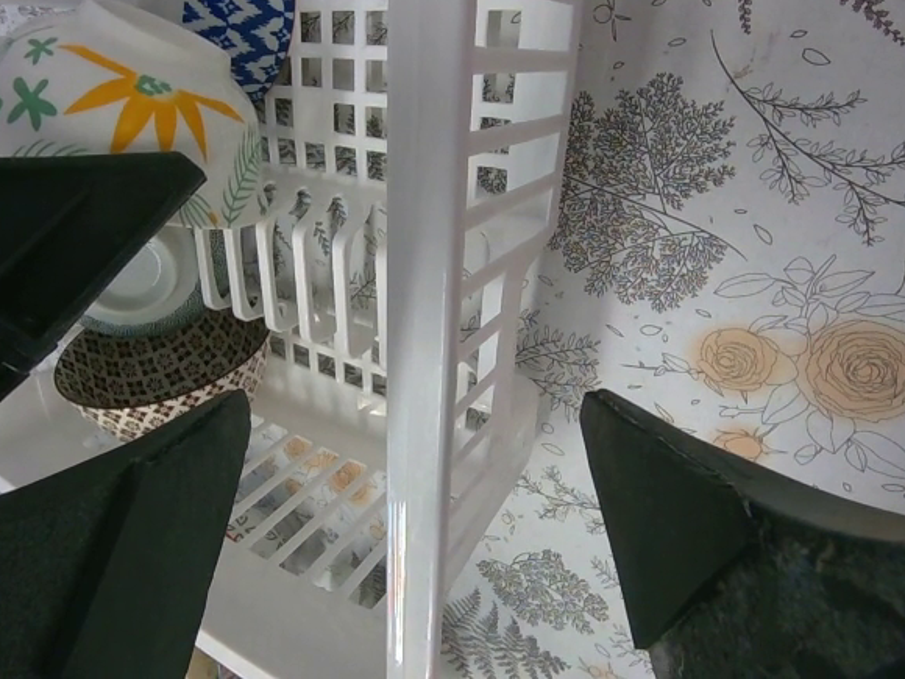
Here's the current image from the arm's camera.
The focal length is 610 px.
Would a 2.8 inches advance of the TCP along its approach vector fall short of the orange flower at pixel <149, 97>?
Yes
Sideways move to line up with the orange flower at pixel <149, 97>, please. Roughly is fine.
Left: 10 centimeters
